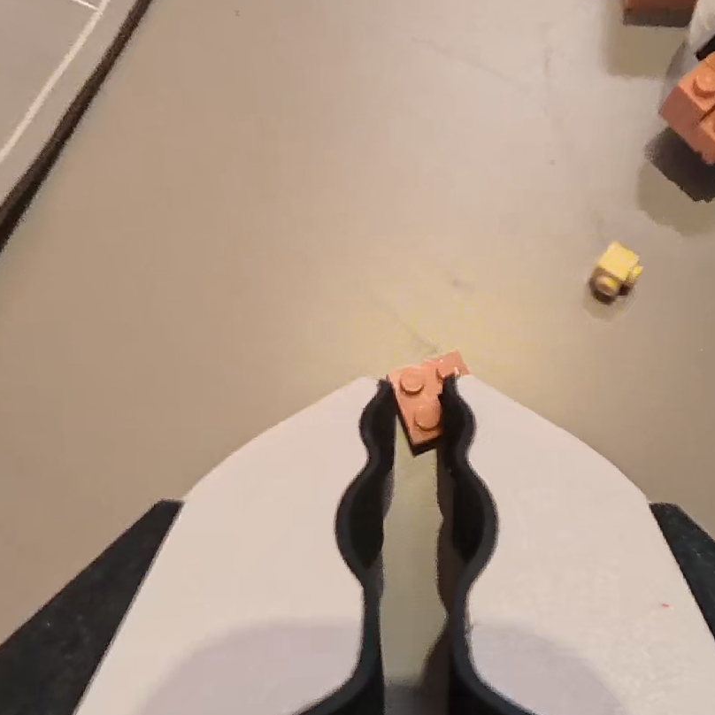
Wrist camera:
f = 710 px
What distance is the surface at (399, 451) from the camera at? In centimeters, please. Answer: 14.6 cm.
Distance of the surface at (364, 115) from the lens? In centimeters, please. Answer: 16.8 cm.
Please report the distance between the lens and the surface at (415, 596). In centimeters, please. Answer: 13.8 cm.
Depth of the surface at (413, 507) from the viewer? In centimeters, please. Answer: 14.3 cm.
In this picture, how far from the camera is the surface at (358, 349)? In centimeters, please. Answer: 15.3 cm.
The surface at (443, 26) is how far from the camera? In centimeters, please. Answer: 17.2 cm.
